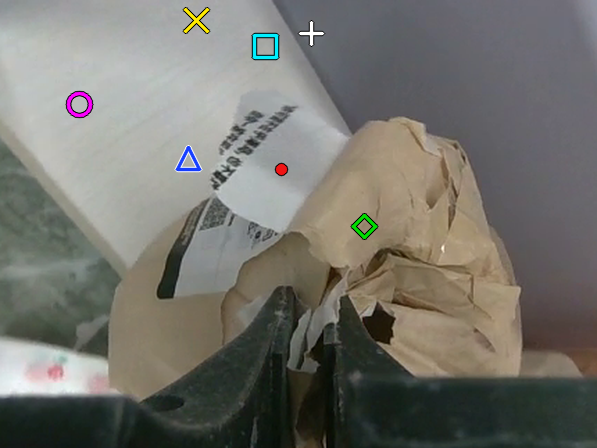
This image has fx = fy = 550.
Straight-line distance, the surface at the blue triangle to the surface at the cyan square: ten centimetres.
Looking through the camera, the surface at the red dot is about sixteen centimetres away.
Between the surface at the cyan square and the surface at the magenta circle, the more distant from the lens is the surface at the cyan square.
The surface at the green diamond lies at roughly fourteen centimetres from the camera.
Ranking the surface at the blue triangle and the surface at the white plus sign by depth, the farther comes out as the surface at the white plus sign.
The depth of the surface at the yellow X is thirty-three centimetres.
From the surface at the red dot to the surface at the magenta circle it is seventeen centimetres.
